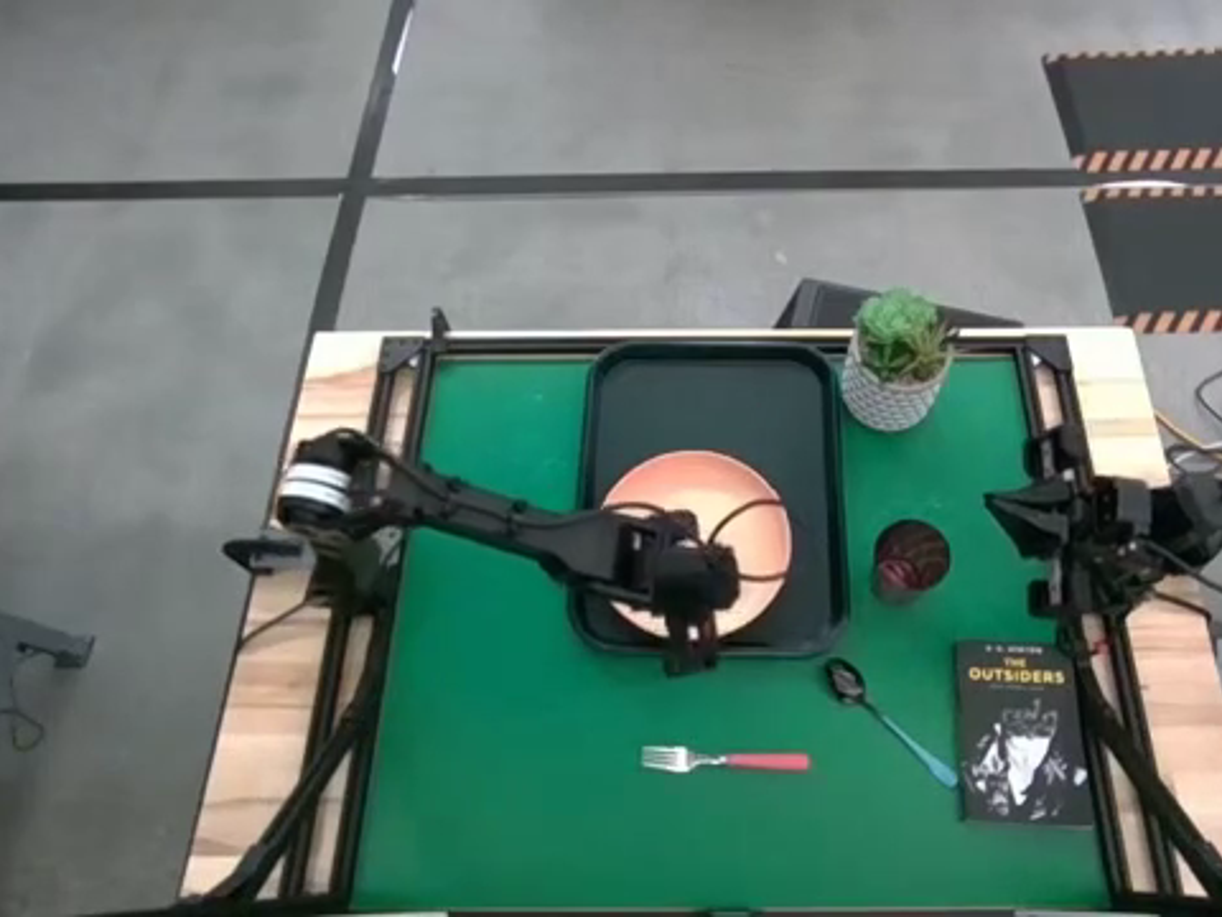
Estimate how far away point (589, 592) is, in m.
0.764
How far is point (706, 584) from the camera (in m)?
0.767
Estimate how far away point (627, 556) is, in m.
0.819
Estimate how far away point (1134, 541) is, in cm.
71.8
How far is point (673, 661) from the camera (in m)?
0.882
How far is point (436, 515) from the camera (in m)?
0.687
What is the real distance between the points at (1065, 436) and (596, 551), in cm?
46.8
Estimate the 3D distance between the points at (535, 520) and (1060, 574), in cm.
49.2
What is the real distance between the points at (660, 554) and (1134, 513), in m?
0.435
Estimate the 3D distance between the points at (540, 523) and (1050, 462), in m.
0.503
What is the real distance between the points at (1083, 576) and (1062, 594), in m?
0.028
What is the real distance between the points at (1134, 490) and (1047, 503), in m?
0.076
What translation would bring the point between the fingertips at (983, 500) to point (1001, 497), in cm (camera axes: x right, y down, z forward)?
1.7, -0.2, -0.1
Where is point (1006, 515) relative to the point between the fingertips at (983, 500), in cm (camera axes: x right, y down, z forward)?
2.1, 1.4, -0.3
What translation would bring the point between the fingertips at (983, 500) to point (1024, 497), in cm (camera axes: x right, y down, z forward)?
4.0, -0.2, 0.5
